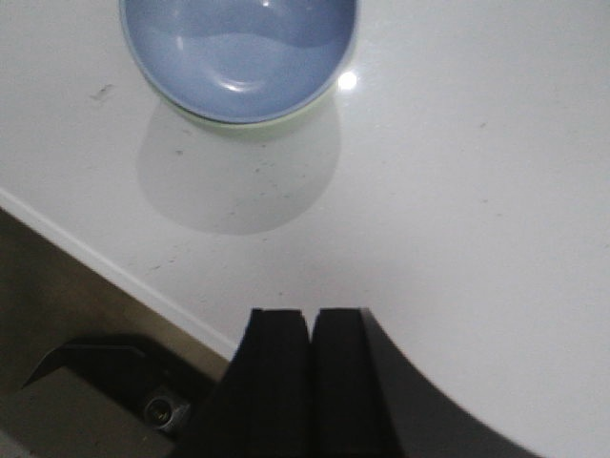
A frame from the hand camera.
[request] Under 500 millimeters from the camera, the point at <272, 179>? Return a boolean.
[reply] True
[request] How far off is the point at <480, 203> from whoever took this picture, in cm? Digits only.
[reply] 31.5
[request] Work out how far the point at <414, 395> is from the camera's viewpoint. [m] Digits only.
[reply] 0.081
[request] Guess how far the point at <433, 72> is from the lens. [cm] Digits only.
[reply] 34.3
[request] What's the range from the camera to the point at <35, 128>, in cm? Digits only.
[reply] 33.1
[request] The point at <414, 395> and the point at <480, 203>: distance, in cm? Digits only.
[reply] 25.8
